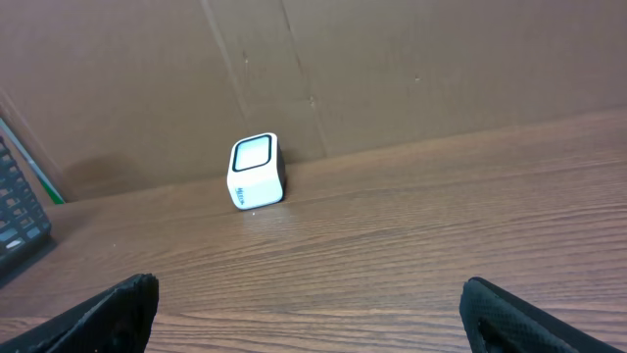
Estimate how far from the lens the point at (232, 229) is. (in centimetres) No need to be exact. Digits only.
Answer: 50
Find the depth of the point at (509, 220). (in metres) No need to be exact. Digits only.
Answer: 0.35
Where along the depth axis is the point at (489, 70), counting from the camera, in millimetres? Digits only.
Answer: 514
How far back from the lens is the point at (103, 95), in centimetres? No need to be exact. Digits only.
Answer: 70
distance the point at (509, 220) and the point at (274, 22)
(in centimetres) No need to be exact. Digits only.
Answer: 47
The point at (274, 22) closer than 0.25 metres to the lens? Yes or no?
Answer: No.
